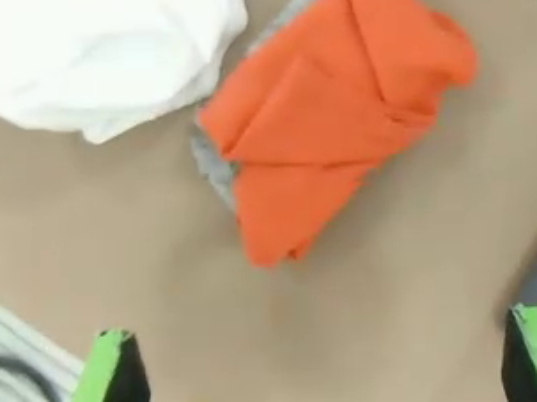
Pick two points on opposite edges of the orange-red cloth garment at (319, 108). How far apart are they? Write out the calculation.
Actual size ≈ 15.3 cm
Edge pixels: (254, 53), (382, 161)
Apparent size = √((382 − 254)² + (161 − 53)²) = 167 px
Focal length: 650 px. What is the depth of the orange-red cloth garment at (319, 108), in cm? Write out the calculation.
Depth = focal length × actual size / apparent size = 650 × 15.3 / 167 = 59.6 cm
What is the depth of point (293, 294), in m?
0.655
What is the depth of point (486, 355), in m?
0.662
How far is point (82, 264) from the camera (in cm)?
64.9
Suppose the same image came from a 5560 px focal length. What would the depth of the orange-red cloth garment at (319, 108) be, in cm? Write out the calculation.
Depth = focal length × actual size / apparent size = 5560 × 15.3 / 167 = 509.4 cm
